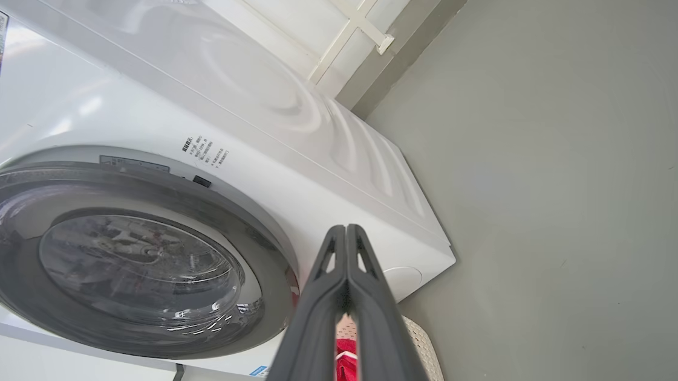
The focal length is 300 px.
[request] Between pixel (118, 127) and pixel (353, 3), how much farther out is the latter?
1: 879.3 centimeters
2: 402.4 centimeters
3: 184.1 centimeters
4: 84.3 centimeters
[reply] 4: 84.3 centimeters
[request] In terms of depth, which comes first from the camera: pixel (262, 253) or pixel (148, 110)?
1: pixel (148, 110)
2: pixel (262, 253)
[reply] 1: pixel (148, 110)
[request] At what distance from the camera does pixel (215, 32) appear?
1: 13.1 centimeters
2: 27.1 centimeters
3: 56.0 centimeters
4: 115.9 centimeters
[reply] 3: 56.0 centimeters
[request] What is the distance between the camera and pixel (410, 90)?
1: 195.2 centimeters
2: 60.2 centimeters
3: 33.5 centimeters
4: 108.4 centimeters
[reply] 4: 108.4 centimeters
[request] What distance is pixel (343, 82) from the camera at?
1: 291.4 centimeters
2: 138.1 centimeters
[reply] 2: 138.1 centimeters
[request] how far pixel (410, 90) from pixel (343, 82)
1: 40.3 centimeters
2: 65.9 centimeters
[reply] 1: 40.3 centimeters
